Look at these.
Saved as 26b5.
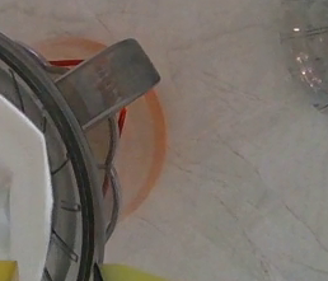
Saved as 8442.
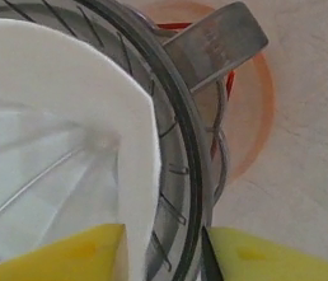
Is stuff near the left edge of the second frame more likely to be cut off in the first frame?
yes
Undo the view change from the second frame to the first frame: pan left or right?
left
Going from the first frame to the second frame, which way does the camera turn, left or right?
left
